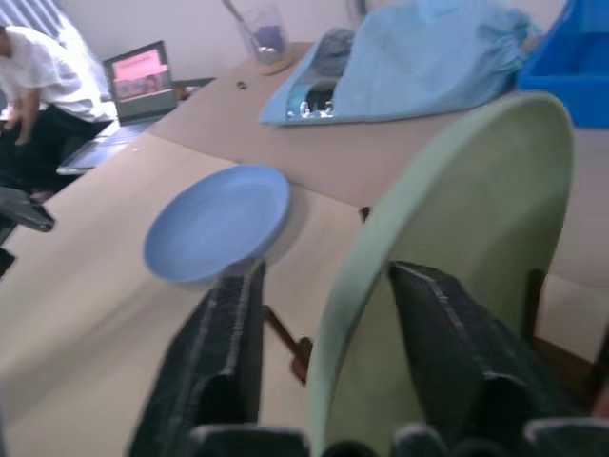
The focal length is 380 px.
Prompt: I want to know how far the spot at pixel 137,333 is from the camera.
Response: 39.1 centimetres.

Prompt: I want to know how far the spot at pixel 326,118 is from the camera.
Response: 54.1 centimetres.

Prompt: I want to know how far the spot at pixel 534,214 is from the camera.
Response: 16.8 centimetres.

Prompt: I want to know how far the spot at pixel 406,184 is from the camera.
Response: 9.9 centimetres.

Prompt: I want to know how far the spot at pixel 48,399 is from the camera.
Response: 37.0 centimetres.

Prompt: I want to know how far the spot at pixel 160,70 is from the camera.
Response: 108.2 centimetres.

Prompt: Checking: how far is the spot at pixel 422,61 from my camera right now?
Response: 49.5 centimetres.

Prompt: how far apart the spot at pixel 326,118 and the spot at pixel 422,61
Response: 14.6 centimetres.

